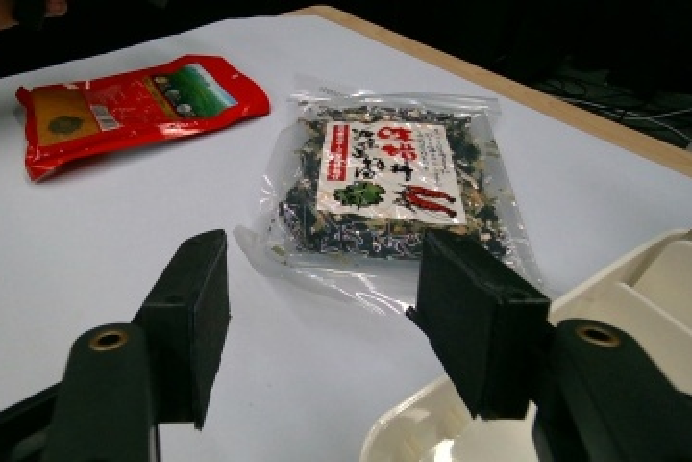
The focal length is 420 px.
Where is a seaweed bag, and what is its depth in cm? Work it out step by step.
Pixel: (181, 99)
Opposite edges: (25, 135), (243, 73)
Size in pixels = √((243 - 25)² + (135 - 73)²) = 227 px
Real size ≈ 21.5 cm
Depth = focal length × real size / size in pixels = 420 × 21.5 / 227 = 39.8 cm
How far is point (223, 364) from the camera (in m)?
0.22
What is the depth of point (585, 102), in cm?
165.6
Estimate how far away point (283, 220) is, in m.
0.28
